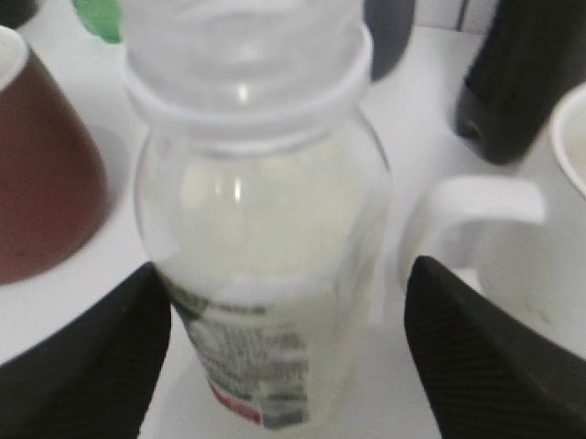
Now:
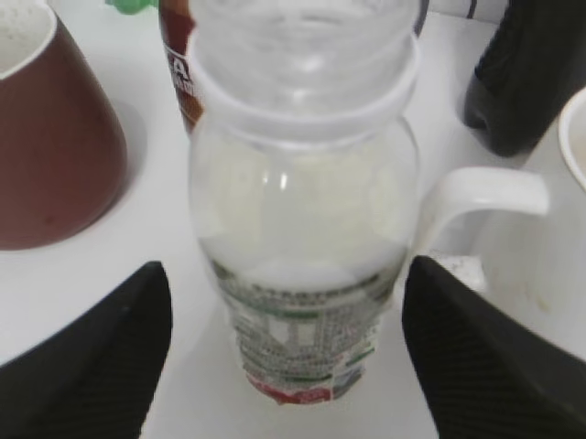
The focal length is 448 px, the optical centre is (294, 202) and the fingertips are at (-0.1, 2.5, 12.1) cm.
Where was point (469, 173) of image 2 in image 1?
[458, 182]
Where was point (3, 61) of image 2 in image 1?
out of view
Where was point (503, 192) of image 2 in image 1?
[496, 200]
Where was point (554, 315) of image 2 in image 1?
[557, 325]
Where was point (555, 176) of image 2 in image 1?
[550, 181]
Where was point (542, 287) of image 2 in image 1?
[544, 299]
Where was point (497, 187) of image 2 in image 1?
[490, 194]
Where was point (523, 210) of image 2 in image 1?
[518, 219]
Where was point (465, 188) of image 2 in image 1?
[455, 198]
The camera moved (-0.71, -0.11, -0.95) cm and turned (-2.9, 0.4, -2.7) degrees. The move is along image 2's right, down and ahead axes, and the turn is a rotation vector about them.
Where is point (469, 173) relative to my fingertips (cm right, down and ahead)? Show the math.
Same point in image 1: (458, 182)
Lens distortion: small
With the camera's turn undone = (458, 182) rotated by (2.9, -0.4, 2.7) degrees = (456, 167)
Parallax in x = 456 − 469 = -13 px
Pixels from centre = 456 − 294 = 162 px
Depth = (focal length × move right − pixels from centre × move ahead) ÷ parallax = (448 × (-0.71) − 162 × (-0.95)) ÷ (-13) = (-318.08 − (-153.9)) ÷ (-13) = -164.18 ÷ (-13) = 12.6 cm
Right of the camera = (x − centre x) × depth ÷ focal length = (469 − 294) × 12.6 ÷ 448 = 4.9 cm
Down from the camera = (y − centre y) × depth ÷ focal length = (173 − 202) × 12.6 ÷ 448 = -0.8 cm
From the fingertips = (right, down, depth) − fingertips = (4.9, -0.8, 12.6) − (-0.1, 2.5, 12.1) = (5.0, -3.3, 0.5) cm
Between the fingers? no
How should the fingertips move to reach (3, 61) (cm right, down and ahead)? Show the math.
Same point in image 1: out of view, so can't triangulate
Estimated depth ≈ 20.6 cm
Right of the camera = (x − centre x) × depth ÷ focal length = (3 − 294) × 20.6 ÷ 448 = -13.4 cm
Down from the camera = (y − centre y) × depth ÷ focal length = (61 − 202) × 20.6 ÷ 448 = -6.5 cm
From the fingertips = (right, down, depth) − fingertips = (-13.4, -6.5, 20.6) − (-0.1, 2.5, 12.1) = (-13.3, -9.0, 8.5) cm
Between the fingers? no
